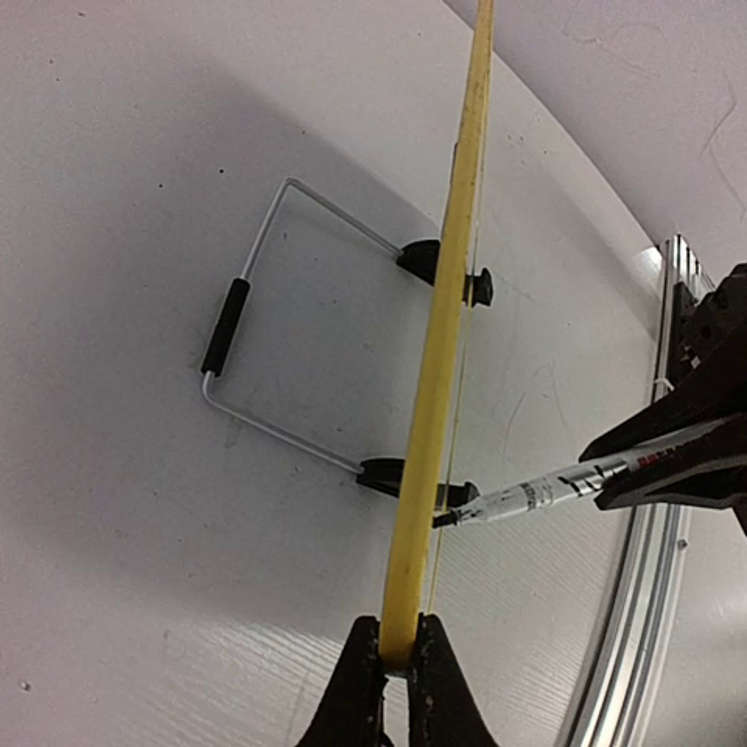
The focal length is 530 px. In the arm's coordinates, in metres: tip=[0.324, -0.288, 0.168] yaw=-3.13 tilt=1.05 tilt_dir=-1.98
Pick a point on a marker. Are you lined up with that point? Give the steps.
Marker: pixel (579, 481)
Where the gripper would land if lowered straight down: (195, 608)
Error right in the picture: about 0.066 m
Error up in the picture: about 0.040 m
Picture right, in the arm's axes = (cos(yaw), sin(yaw)) = (cos(-3.13), sin(-3.13)) = (-1.000, -0.012)
Picture up, in the arm's axes = (-sin(yaw), cos(yaw)) = (0.012, -1.000)
Move = error right * picture right + error up * picture up = 0.066 * (-1.000, -0.012) + 0.040 * (0.012, -1.000) = (-0.066, -0.041) m
Goal = tip + move = (0.324, -0.288) + (-0.066, -0.041) = (0.258, -0.329) m
Length of the move = sqrt((-0.066)^2 + (-0.041)^2) = 0.078 m
Lined up (within 0.02 m)? 0.078 >= 0.02, so no
